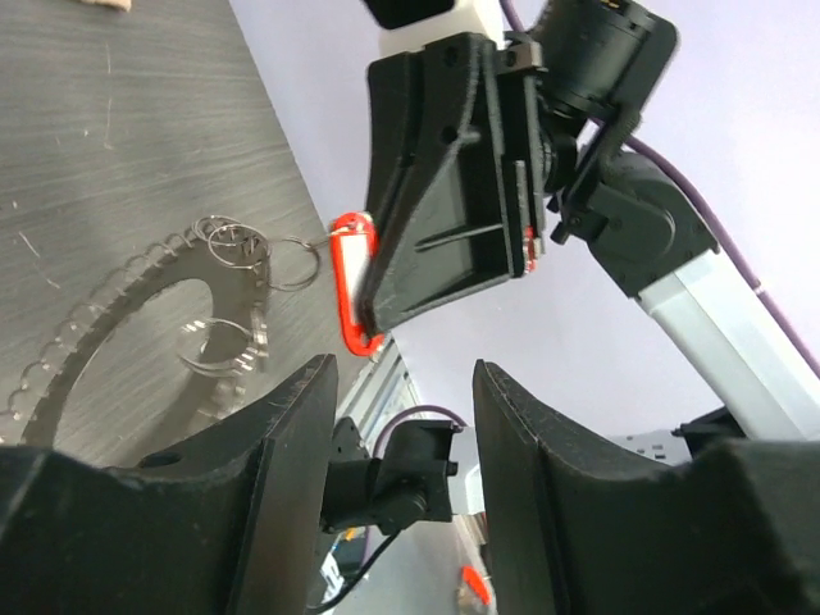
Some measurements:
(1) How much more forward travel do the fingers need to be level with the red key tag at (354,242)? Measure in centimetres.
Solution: Around 4.0 cm.
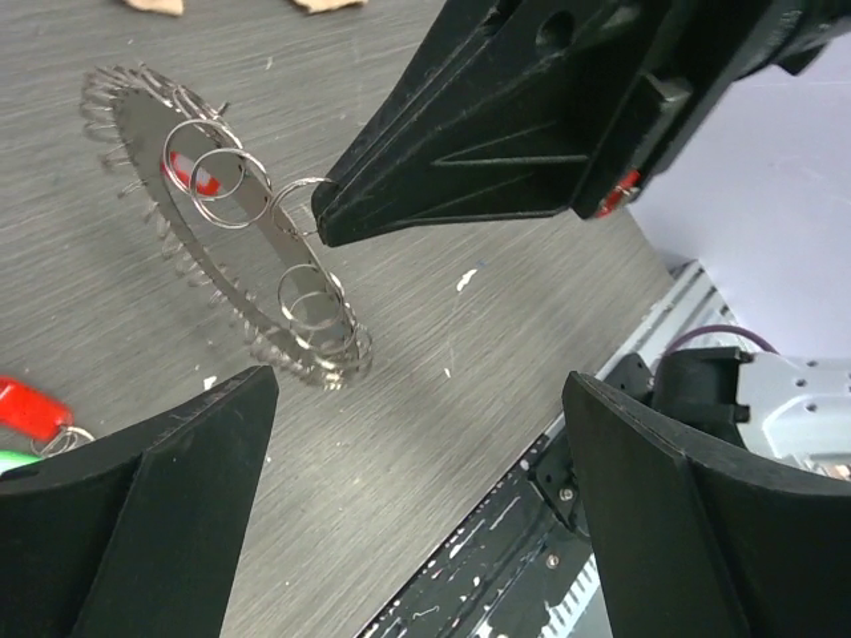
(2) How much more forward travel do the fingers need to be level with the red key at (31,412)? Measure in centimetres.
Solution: Around 5.7 cm.
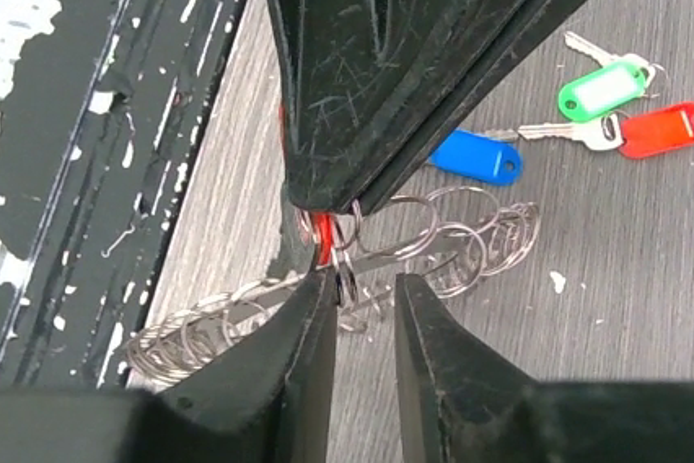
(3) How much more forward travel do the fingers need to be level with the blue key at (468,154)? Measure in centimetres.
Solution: Around 14.7 cm.
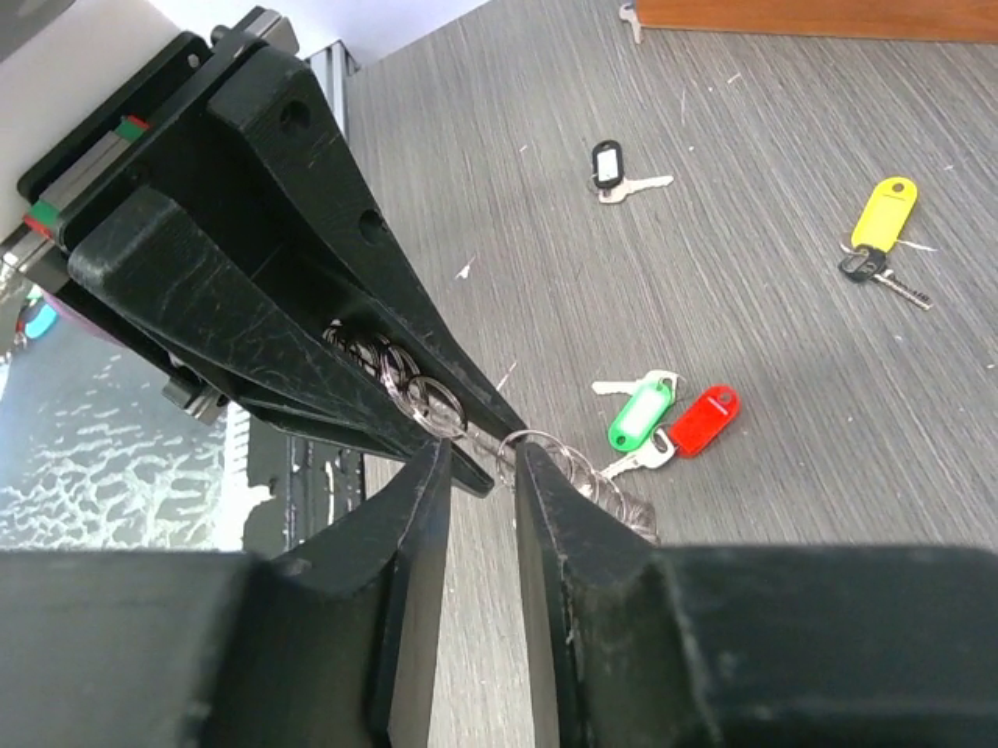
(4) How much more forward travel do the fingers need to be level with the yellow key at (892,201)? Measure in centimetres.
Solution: Around 22.5 cm.
